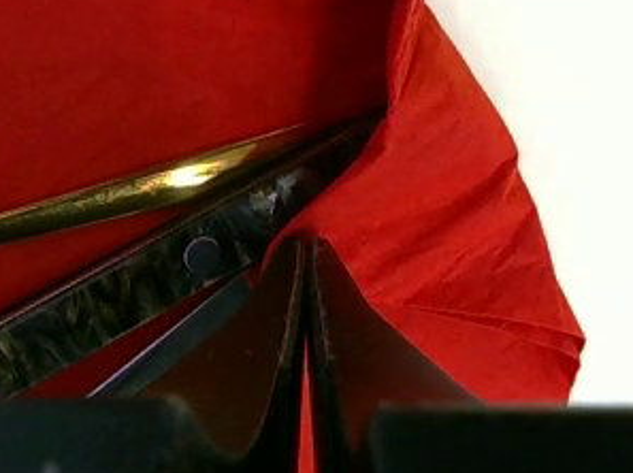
[request] checking depth order, the surface at (231, 399) or the surface at (614, 331) nearer the camera?
[reply] The closer one is the surface at (231, 399).
[request] Which is at less depth: the surface at (339, 77) or the surface at (99, 28)?
[reply] I'd say the surface at (99, 28).
[request] Give me the range from the camera to the surface at (376, 197).
[reply] It's 0.153 metres away.
[request] Which object has the greater depth, the surface at (495, 269) or the surface at (148, 246)?
[reply] The more distant is the surface at (495, 269).
[request] How far is the surface at (495, 269) located from the surface at (376, 197)?
[reply] 0.032 metres or so.
